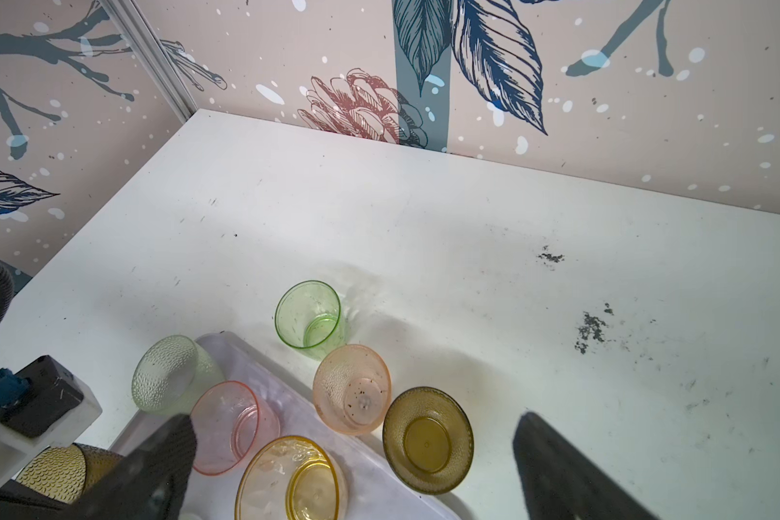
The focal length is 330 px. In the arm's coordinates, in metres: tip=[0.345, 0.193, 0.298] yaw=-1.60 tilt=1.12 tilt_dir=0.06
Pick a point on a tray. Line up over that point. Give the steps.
Tray: pixel (387, 510)
Where the gripper would land: (403, 476)
Offset right in the picture: about -0.022 m
Offset up in the picture: about -0.022 m
Picture right, in the arm's axes = (cos(yaw), sin(yaw)) = (cos(-1.60), sin(-1.60)) = (-0.029, -1.000)
Picture up, in the arm's axes = (-sin(yaw), cos(yaw)) = (1.000, -0.029)
Move = offset right * picture right + offset up * picture up = -0.022 * (-0.029, -1.000) + (-0.022) * (1.000, -0.029) = (-0.021, 0.023) m
Goal = tip + move = (0.345, 0.193) + (-0.021, 0.023) = (0.324, 0.216) m
Length of the move = sqrt((-0.021)^2 + 0.023^2) = 0.031 m
Lined up to begin with (within 0.02 m)? 0.031 >= 0.02, so no
